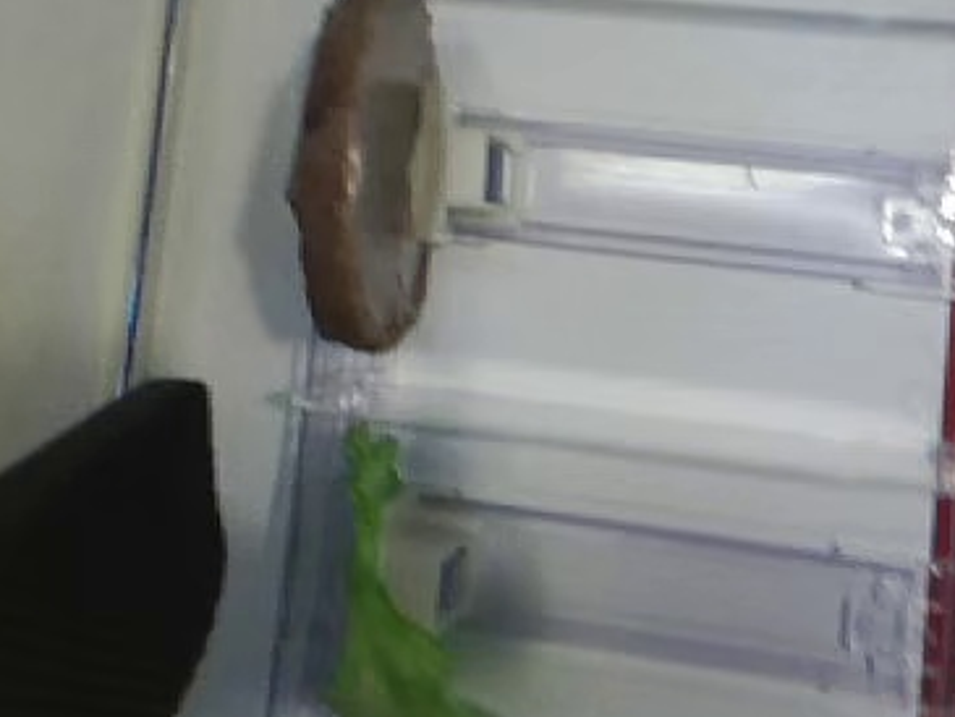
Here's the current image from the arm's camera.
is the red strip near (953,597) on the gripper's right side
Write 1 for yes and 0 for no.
1
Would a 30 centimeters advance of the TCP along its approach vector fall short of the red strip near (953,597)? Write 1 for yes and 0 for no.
0
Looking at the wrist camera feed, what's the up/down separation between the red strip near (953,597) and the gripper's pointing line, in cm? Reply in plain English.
It's 16.0 centimeters down.
